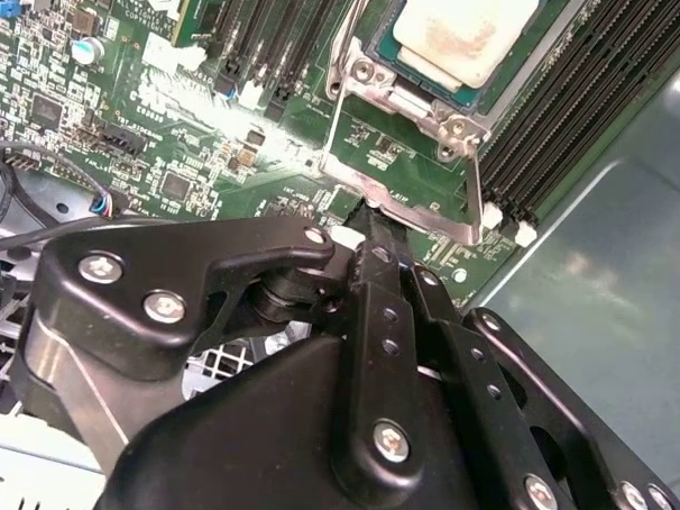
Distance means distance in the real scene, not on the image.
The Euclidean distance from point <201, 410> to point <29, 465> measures 18.0 cm.
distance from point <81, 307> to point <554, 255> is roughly 19.5 cm
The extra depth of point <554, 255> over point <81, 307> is 13.9 cm.
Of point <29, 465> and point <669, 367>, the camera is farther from point <29, 465>.
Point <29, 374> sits 7.3 cm from the camera.
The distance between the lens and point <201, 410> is 6.1 cm.
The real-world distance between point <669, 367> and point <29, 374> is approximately 16.9 cm.
